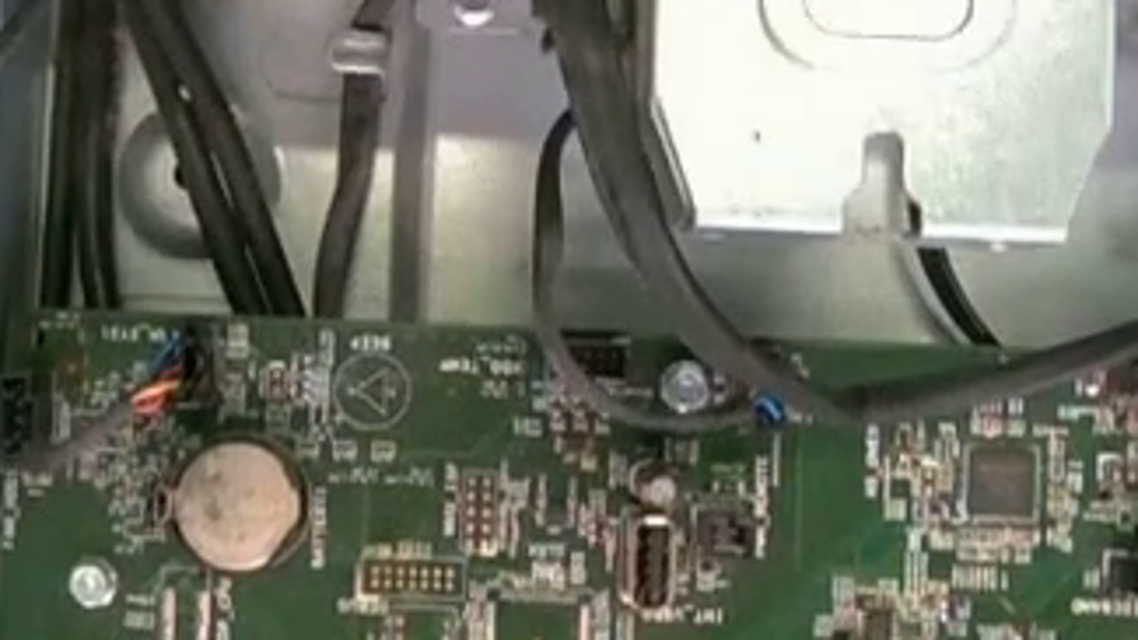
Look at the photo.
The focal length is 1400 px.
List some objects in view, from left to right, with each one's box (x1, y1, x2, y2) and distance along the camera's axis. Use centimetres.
black cable: [312, 73, 385, 318], 24.0 cm
black cable: [532, 112, 756, 434], 23.0 cm
black cable: [917, 248, 1001, 350], 22.7 cm

